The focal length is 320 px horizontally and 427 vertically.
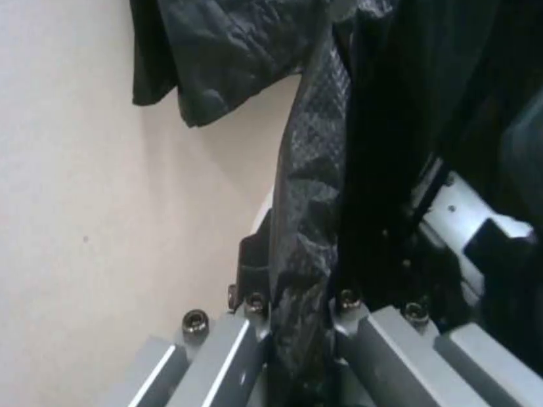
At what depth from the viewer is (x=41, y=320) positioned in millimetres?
369

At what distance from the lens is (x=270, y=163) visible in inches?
16.82

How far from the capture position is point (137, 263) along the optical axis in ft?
1.300

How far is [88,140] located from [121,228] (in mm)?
85

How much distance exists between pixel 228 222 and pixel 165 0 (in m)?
0.227

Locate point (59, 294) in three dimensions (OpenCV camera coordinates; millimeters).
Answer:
(-252, 81, 370)

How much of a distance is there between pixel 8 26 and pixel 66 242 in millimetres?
173

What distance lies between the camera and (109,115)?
0.340 m

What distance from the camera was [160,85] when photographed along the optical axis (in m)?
0.297

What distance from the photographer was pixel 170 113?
0.363 m

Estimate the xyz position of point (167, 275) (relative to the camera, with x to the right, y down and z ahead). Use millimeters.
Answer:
(-137, 71, 417)

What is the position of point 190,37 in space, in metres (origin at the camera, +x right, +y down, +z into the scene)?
(-0.070, -0.107, 0.272)

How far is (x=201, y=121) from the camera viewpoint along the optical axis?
303mm

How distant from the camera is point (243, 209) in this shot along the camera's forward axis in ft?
1.415

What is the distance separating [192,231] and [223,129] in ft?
0.350

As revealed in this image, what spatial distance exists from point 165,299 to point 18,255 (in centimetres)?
16.9

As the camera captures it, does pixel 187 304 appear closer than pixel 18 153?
No

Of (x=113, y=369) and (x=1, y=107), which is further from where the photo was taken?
(x=113, y=369)

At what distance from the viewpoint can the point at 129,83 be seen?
1.112 ft

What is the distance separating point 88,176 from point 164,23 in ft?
0.559
